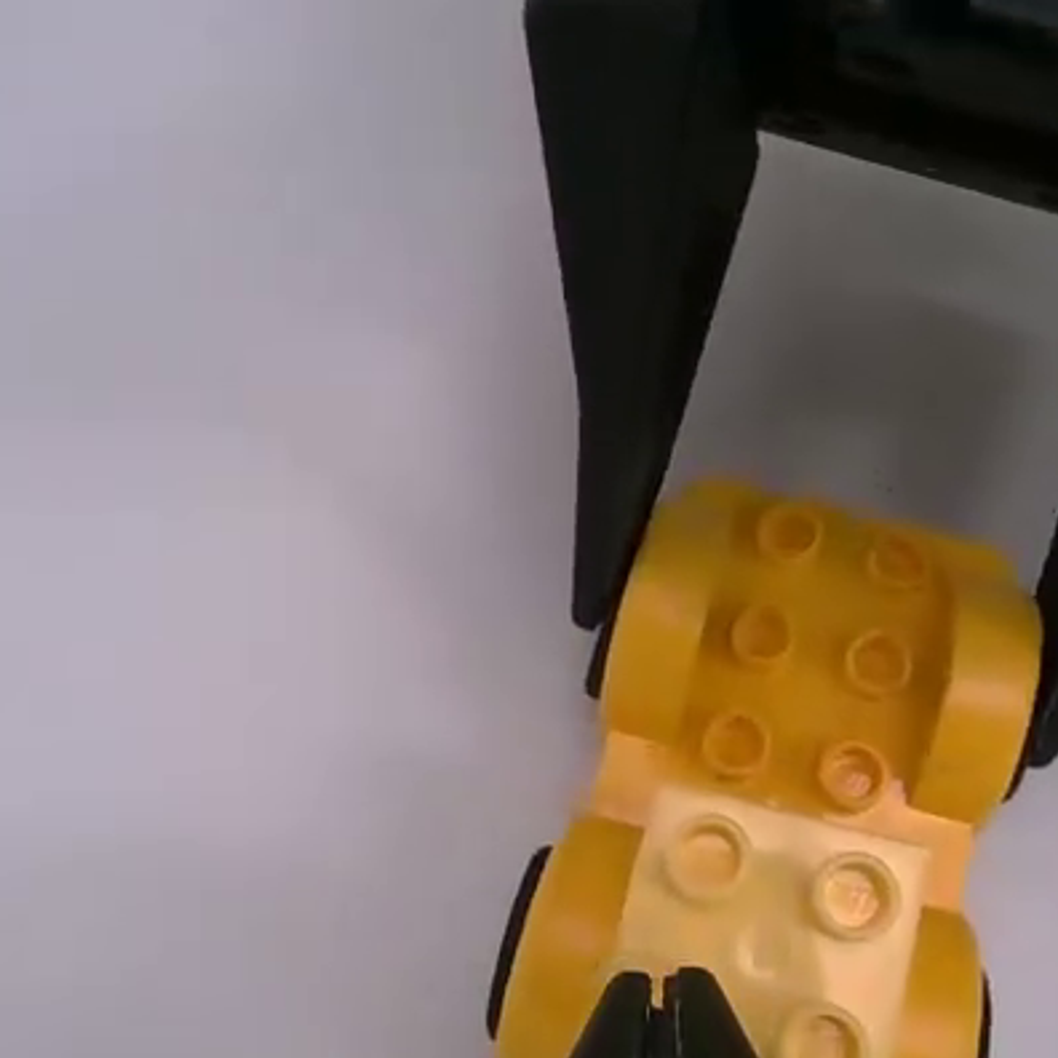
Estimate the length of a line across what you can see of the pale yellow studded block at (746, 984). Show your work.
Real size ≈ 3.2 cm
Edges: (616, 952), (899, 1023)
Size in pixels = sqrt((899 - 616)^2 + (1023 - 952)^2) = 292 px
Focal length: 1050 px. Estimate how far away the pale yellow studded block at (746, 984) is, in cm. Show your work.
Depth = focal length * real size / size in pixels = 1050 * 3.2 / 292 = 11.5 cm
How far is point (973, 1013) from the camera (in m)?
0.120
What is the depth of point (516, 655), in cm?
16.7
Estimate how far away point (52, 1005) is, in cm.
15.1
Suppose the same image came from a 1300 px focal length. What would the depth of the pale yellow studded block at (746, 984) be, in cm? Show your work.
Depth = focal length * real size / size in pixels = 1300 * 3.2 / 292 = 14.2 cm
